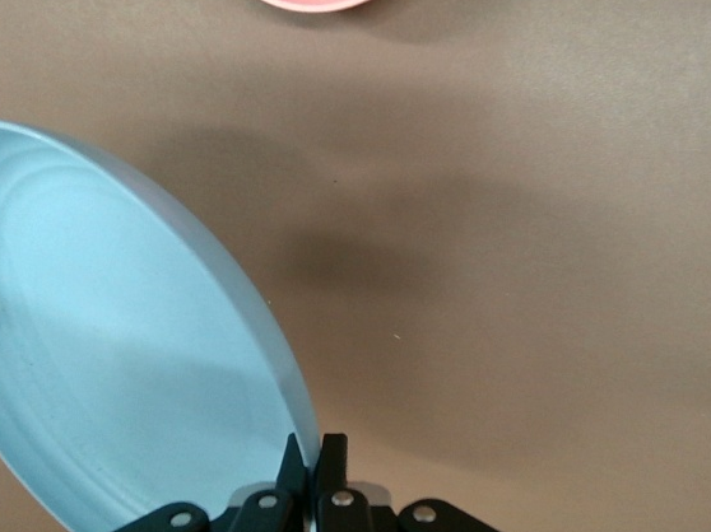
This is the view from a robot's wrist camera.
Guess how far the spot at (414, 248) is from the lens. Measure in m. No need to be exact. I'd estimate 0.31 meters.
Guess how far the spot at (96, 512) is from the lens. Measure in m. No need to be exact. I'd estimate 0.21 meters.
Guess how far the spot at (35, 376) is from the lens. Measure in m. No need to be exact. I'd estimate 0.21 meters.
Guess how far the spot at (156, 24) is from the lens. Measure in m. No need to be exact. I'd estimate 0.31 meters.
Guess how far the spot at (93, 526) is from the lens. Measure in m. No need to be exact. I'd estimate 0.21 meters.
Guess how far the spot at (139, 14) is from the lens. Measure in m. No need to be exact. I'd estimate 0.31 meters.
